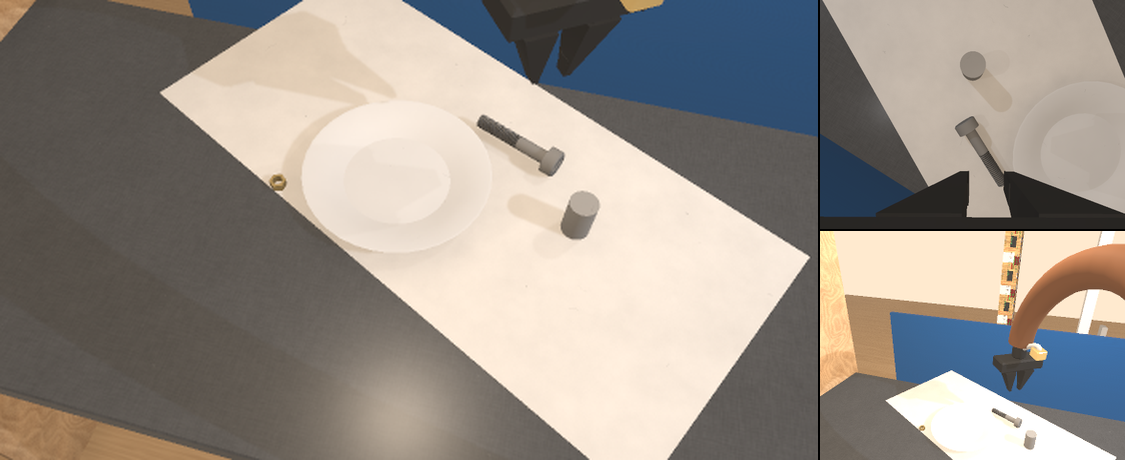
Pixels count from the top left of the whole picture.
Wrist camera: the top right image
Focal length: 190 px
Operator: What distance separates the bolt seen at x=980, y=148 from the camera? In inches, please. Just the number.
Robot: 9.8
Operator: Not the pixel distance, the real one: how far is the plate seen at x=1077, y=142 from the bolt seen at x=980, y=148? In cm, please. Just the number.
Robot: 14.1
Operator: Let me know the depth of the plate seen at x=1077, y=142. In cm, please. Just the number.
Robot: 26.8
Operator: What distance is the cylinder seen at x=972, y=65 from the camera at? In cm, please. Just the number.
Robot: 21.6
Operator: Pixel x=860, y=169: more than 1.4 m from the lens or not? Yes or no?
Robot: no
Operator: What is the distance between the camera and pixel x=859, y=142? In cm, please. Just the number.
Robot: 27.1
